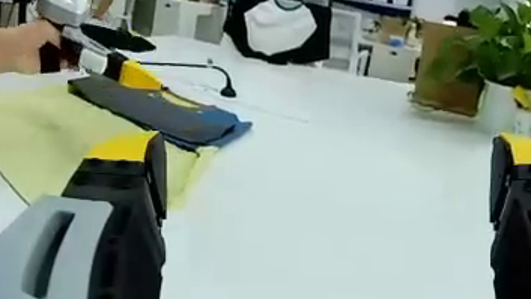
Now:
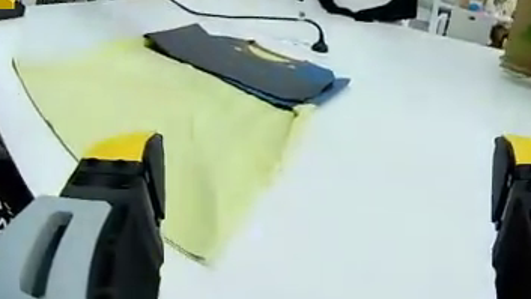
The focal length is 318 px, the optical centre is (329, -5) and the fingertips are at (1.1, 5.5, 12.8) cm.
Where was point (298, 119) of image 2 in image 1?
[200, 161]
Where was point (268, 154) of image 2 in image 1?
[172, 190]
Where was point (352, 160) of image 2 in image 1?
[247, 196]
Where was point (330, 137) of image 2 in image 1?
[229, 179]
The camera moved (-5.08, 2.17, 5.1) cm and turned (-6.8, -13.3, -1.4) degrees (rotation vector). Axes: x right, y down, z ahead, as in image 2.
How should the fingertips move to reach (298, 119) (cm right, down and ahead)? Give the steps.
Same point in image 1: (200, 161)
Lens distortion: too large to triangulate
Estimated depth ≈ 35.5 cm
Right of the camera ≈ -3.7 cm
Down from the camera ≈ 14.7 cm
Offset = (right, down, depth) − fingertips = (-3.7, 14.7, 35.5) − (1.1, 5.5, 12.8) = (-4.8, 9.2, 22.7) cm
Between the fingers? no
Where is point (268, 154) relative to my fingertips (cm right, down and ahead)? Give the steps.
Same point in image 1: (172, 190)
Lens distortion: too large to triangulate
Estimated depth ≈ 28.3 cm
Right of the camera ≈ -6.1 cm
Down from the camera ≈ 15.8 cm
Offset = (right, down, depth) − fingertips = (-6.1, 15.8, 28.3) − (1.1, 5.5, 12.8) = (-7.2, 10.3, 15.5) cm
Between the fingers? no
